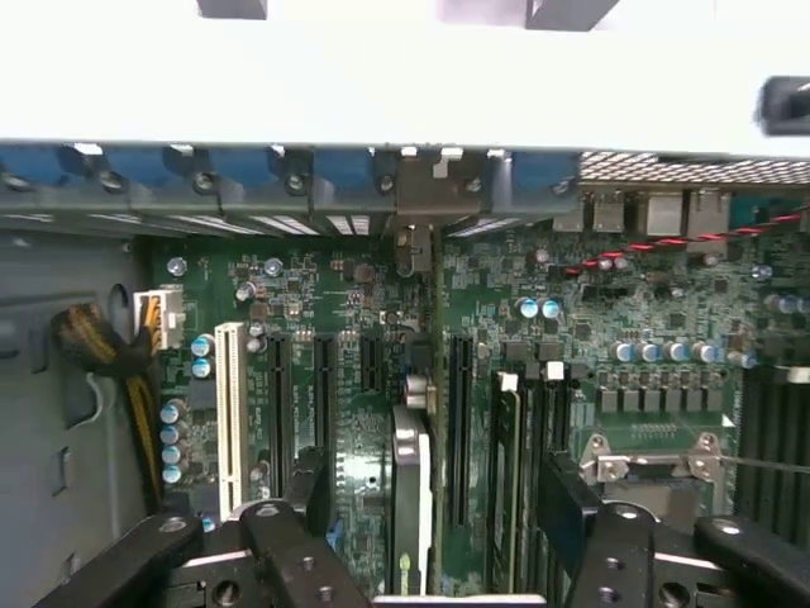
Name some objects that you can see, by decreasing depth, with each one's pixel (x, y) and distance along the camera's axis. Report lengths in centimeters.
green computer motherboard: [582, 342]; 23.5 cm
black yellow power cable: [82, 333]; 15.3 cm

